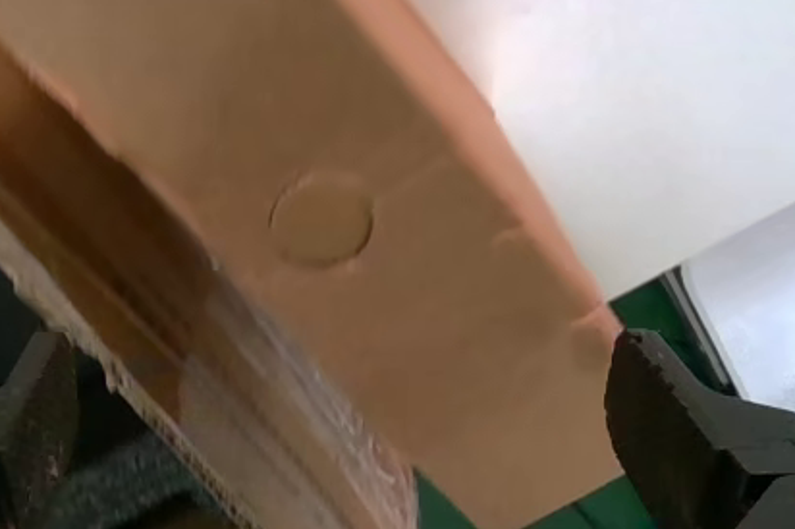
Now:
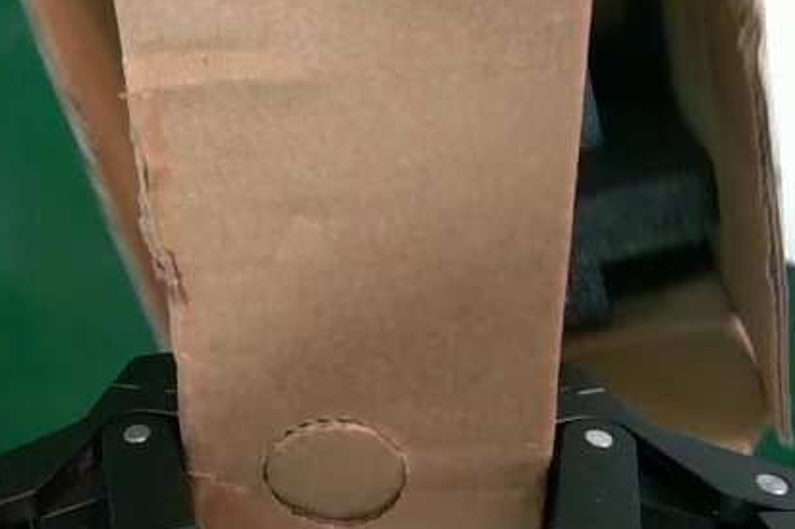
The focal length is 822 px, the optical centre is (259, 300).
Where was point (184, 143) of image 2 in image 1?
moved
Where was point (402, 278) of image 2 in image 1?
moved
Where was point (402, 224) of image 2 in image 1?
moved
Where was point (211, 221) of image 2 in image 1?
moved
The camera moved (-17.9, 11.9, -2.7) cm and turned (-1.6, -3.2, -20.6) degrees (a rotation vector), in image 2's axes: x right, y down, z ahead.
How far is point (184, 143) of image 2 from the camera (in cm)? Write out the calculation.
Same point in image 1: it moved, so can't triangulate
Estimated depth: about 10.5 cm
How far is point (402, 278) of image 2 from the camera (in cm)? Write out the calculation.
Same point in image 1: it moved, so can't triangulate
Estimated depth: about 10.9 cm
